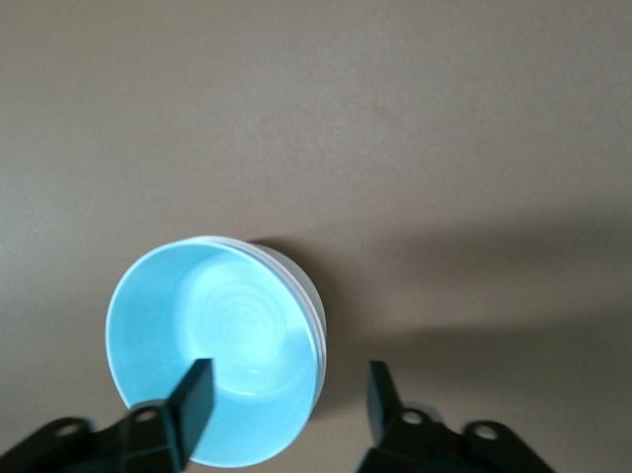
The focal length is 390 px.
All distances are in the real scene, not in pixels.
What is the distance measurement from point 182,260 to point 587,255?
0.706 ft

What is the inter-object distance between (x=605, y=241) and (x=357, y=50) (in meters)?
0.164

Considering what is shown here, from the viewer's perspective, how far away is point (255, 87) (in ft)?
0.761

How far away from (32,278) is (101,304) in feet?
0.213

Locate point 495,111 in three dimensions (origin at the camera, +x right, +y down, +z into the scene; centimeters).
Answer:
(9.3, -6.5, 20.0)

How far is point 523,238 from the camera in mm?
204

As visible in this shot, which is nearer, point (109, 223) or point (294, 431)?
point (294, 431)

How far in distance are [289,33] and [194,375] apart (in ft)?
0.620

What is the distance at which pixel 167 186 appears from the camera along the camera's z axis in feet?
0.841

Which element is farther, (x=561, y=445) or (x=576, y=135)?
(x=561, y=445)

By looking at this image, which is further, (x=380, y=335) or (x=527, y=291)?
(x=380, y=335)

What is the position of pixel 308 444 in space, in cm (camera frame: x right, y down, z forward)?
(-0.5, 13.7, 25.3)

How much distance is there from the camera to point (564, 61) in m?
0.189

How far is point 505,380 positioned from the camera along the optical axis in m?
0.216

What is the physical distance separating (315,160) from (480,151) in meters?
0.090

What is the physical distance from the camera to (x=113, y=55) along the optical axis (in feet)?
0.835

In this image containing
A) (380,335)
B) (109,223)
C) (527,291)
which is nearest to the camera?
(527,291)

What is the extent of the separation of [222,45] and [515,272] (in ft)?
0.702

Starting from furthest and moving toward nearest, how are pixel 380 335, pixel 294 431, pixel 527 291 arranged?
pixel 380 335
pixel 527 291
pixel 294 431

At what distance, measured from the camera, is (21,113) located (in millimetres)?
280

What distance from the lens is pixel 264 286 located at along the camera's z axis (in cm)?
23.0

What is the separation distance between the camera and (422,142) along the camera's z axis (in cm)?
21.1

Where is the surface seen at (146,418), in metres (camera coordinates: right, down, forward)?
(-0.048, 0.052, 0.111)
